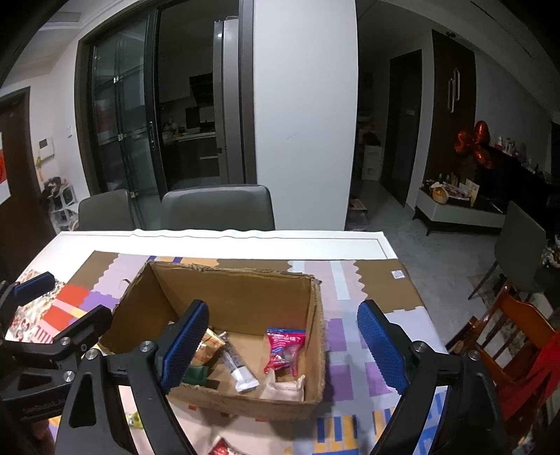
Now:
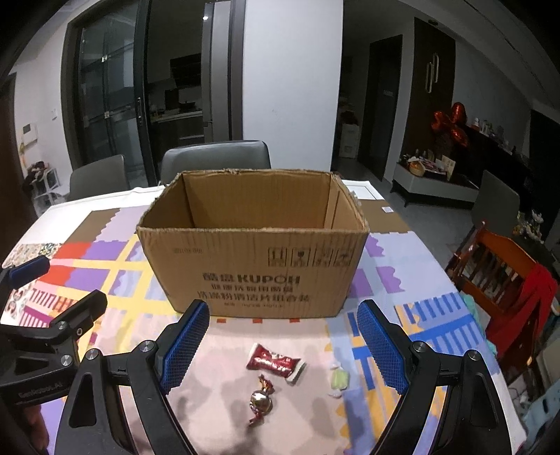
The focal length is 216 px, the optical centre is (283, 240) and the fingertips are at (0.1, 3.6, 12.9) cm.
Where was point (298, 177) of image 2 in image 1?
[271, 279]
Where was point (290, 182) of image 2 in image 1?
[263, 284]
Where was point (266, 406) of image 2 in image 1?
out of view
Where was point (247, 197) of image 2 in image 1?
[219, 293]
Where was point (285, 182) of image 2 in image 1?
[257, 284]
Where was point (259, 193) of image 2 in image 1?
[230, 291]
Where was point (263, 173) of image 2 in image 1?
[230, 273]
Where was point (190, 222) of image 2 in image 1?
[167, 304]
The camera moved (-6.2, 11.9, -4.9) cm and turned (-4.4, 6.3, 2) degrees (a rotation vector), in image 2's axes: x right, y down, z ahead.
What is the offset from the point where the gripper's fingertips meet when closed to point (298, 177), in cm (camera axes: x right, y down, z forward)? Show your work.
Same point in image 1: (271, 279)
Lens distortion: small
Corrected for the turn = (271, 279) rotated by (4.4, -6.3, -2) degrees = (248, 263)
Parallax in y = 263 − 177 = 86 px
Pixels from centre = 263 − 240 = 23 px
Depth = (focal length × move down − pixels from centre × move ahead) ÷ parallax = (216 × 11.9 − 23 × (-4.9)) ÷ 86 = (2570.4 − (-112.7)) ÷ 86 = 2683.1 ÷ 86 = 31.2 cm
Right of the camera ≈ 2.3 cm
Down from the camera ≈ -9.5 cm
Offset = (right, down, depth) − fingertips = (2.3, -9.5, 31.2) − (0.1, 3.6, 12.9) = (2.2, -13.1, 18.3) cm
If I closed now, would that point be between the fingertips? no
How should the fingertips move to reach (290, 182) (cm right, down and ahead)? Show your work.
Same point in image 1: (263, 284)
Lens distortion: small
Corrected for the turn = (263, 284) rotated by (4.4, -6.3, -2) degrees = (240, 269)
Parallax in y = 269 − 182 = 87 px
Pixels from centre = 269 − 240 = 29 px
Depth = (focal length × move down − pixels from centre × move ahead) ÷ parallax = (216 × 11.9 − 29 × (-4.9)) ÷ 87 = (2570.4 − (-142.1)) ÷ 87 = 2712.5 ÷ 87 = 31.2 cm
Right of the camera ≈ 1.1 cm
Down from the camera ≈ -8.6 cm
Offset = (right, down, depth) − fingertips = (1.1, -8.6, 31.2) − (0.1, 3.6, 12.9) = (1.0, -12.2, 18.3) cm
If I closed now, would that point be between the fingertips? no
